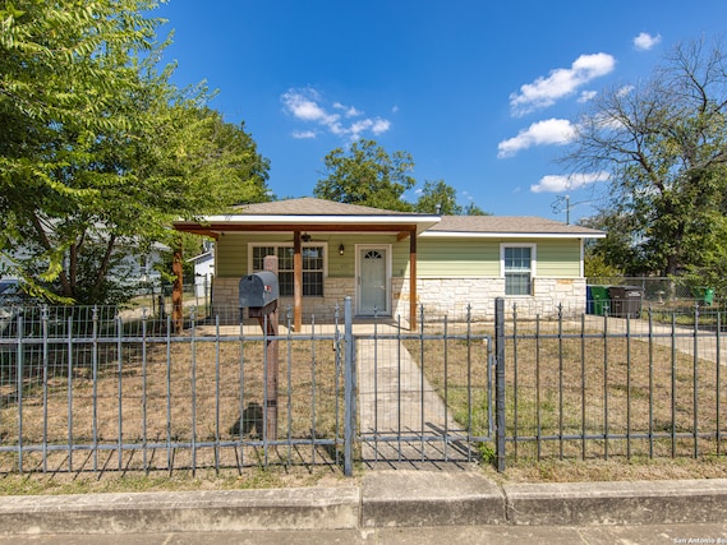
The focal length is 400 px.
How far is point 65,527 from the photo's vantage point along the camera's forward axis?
2.50 m

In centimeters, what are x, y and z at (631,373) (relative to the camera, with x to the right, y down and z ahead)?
(385, 145, 558)

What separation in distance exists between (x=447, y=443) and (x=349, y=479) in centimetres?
98

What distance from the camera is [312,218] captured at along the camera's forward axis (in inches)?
338

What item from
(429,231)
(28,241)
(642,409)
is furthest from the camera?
(429,231)

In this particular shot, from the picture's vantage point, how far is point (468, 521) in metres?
2.50

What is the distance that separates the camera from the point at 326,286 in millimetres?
11198

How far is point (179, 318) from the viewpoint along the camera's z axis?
29.0 ft

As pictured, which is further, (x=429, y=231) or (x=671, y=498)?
(x=429, y=231)

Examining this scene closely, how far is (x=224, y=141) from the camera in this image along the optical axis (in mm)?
26173

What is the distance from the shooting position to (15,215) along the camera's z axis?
4.13m

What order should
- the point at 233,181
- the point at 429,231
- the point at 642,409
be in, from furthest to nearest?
the point at 429,231, the point at 233,181, the point at 642,409

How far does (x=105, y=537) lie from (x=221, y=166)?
21.9 feet

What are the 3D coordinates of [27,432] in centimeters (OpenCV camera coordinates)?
(-306, 146, 371)

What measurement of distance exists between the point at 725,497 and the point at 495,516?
4.88 ft

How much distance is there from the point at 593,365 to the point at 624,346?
6.58 ft

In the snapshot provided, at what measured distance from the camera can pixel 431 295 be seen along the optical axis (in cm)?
1129

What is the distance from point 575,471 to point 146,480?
10.1ft

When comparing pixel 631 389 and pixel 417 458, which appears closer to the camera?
pixel 417 458

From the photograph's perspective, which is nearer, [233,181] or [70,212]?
[70,212]

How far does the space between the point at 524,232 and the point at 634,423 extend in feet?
27.1

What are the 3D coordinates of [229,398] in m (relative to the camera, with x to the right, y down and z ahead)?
(-1.55, 1.46, 4.65)

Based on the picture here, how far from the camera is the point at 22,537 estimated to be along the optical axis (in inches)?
97.2
